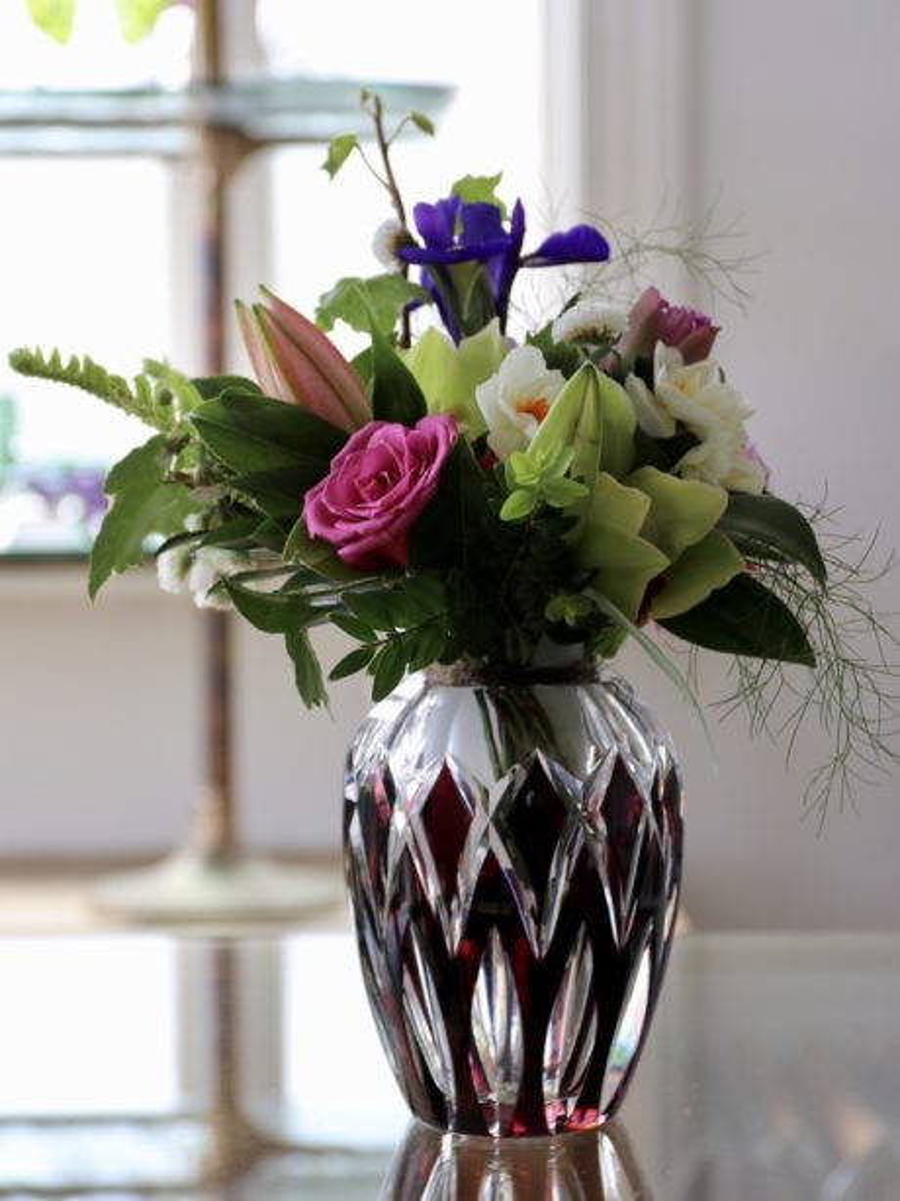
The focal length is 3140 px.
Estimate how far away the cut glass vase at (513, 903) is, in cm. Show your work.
Endpoints: (513, 683), (513, 1135)
Actual size ≈ 19.7 cm
Size in the image = 1135 − 683 = 452 px
Depth = focal length × actual size ÷ size in the image = 3140 × 19.7 ÷ 452 = 136.9 cm
